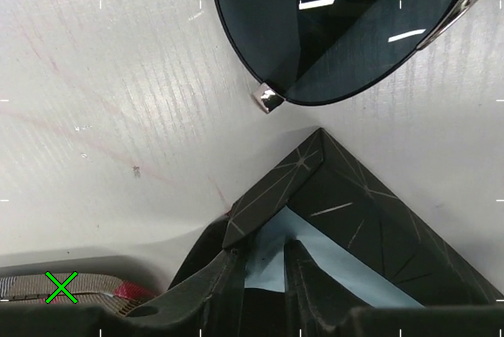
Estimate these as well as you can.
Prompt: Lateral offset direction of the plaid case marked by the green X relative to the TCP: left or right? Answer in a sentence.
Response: To center on the plaid case marked by the green X, the arm must translate left.

